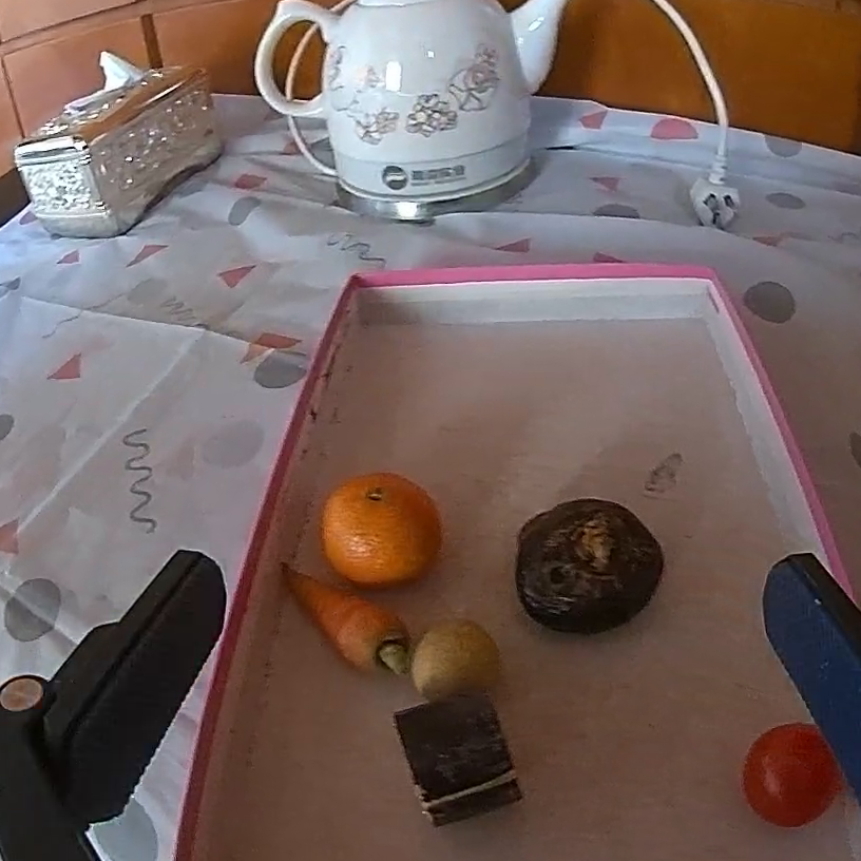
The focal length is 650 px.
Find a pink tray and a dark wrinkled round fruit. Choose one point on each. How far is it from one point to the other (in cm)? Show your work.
Pink tray: pixel (512, 387), depth ≈ 29.0 cm
Dark wrinkled round fruit: pixel (589, 563), depth ≈ 19.0 cm
Difference across the image ≈ 5.4 cm
Depth difference = 29.0 - 19.0 = 10.0 cm
Straight-line distance = sqrt(difference across the image^2 + depth difference^2) = sqrt(5.4^2 + 10.0^2) = 11.4 cm
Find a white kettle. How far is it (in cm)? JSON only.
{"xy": [431, 78], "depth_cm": 37.8}
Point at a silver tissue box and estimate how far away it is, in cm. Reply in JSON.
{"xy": [114, 150], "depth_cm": 43.7}
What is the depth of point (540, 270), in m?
0.318
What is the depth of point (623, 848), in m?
0.140
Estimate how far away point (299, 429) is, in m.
0.243
